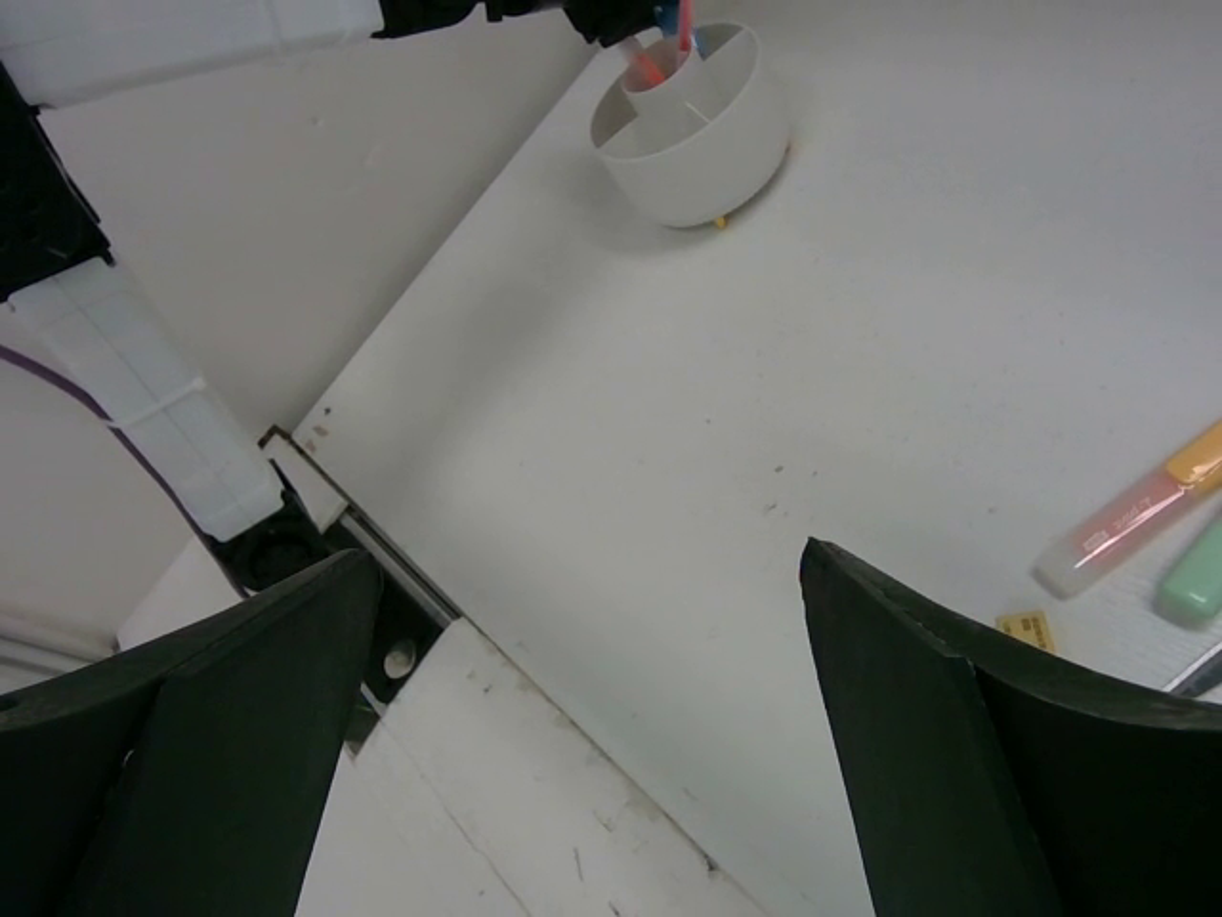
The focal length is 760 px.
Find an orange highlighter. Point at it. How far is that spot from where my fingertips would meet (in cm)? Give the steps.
Where the fingertips would meet: pixel (588, 561), depth: about 14.9 cm
Orange highlighter: pixel (1173, 488), depth: about 35.7 cm
Ahead = object depth - fingertip depth = 35.7 - 14.9 = 20.8 cm
Right of the fingertips: about 27.3 cm
Down from the fingertips: about -0.8 cm
Distance = sqrt(ahead^2 + right^2 + down^2) = sqrt(20.8^2 + 27.3^2 + (-0.8)^2) = 34.3 cm
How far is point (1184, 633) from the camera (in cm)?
33.6
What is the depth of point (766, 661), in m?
0.43
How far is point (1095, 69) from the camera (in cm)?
50.8
